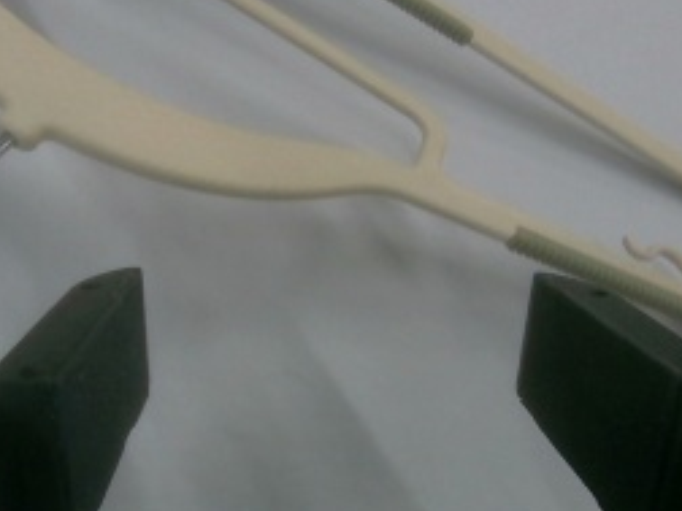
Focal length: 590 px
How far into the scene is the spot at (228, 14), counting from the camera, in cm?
19 centimeters
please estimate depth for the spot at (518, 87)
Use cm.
22 centimeters
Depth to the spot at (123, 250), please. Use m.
0.14 meters
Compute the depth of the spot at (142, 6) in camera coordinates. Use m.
0.18 meters
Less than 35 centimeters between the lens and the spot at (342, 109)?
yes
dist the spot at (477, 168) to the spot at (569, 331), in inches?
4 inches
